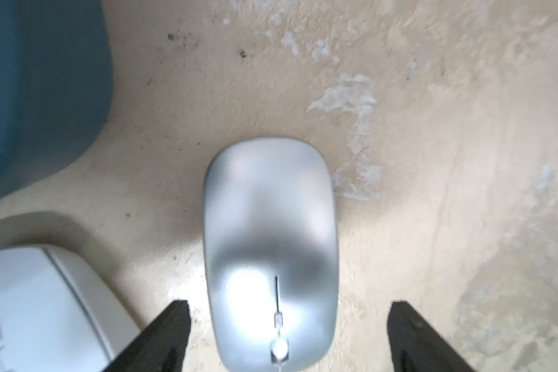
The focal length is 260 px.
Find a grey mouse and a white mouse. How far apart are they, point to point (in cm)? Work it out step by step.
Grey mouse: at (269, 202), depth: about 10.6 cm
White mouse: at (31, 325), depth: about 9.4 cm
Gap in the image plane: about 9.3 cm
Depth gap = 10.6 - 9.4 = 1.2 cm
Straight-line distance = sqrt(gap in the image plane^2 + depth gap^2) = sqrt(9.3^2 + 1.2^2) = 9.4 cm
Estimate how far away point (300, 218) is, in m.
0.11
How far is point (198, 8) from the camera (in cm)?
9.8
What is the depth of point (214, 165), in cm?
10.7
